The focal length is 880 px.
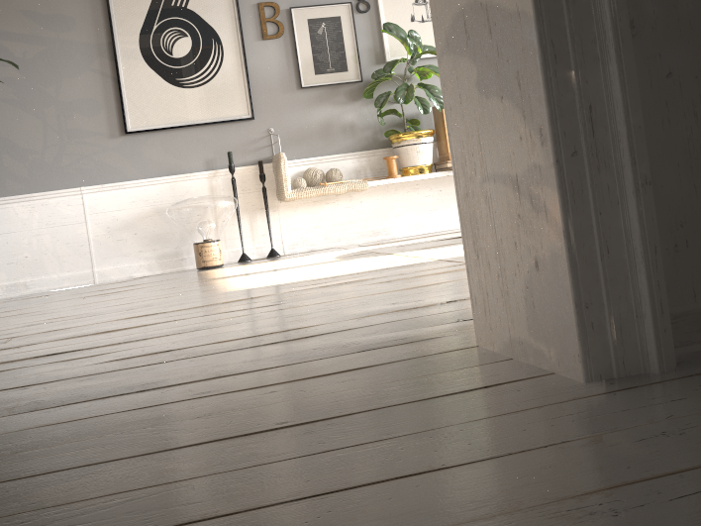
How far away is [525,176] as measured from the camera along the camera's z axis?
1.35 meters

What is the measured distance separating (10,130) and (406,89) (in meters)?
2.42

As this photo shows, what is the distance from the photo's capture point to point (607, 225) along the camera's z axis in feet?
4.14

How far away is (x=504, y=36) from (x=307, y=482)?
0.74 metres

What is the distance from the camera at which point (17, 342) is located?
9.12 feet

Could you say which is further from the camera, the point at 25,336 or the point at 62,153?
the point at 62,153

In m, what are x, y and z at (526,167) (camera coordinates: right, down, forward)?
(0.27, -0.15, 1.34)

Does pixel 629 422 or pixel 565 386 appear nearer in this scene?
pixel 629 422

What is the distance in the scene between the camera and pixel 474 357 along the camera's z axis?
157 cm

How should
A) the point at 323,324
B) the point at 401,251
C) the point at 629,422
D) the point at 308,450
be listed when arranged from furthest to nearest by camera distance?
1. the point at 401,251
2. the point at 323,324
3. the point at 308,450
4. the point at 629,422

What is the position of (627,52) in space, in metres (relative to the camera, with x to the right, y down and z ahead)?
(0.39, -0.30, 1.24)

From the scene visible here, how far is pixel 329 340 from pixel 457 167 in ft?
1.83

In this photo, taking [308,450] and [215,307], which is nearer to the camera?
[308,450]

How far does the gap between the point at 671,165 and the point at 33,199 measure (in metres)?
4.61

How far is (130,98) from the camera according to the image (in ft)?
17.6

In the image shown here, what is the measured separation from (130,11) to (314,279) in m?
2.70

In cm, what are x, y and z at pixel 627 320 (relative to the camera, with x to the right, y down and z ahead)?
(40, 8, 127)

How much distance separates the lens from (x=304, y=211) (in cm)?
566

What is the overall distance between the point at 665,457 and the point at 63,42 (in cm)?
506

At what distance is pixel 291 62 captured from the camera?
220 inches

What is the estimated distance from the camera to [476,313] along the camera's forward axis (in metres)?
1.65

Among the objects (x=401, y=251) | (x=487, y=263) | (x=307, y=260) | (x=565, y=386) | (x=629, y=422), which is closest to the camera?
(x=629, y=422)

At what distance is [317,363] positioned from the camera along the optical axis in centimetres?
172
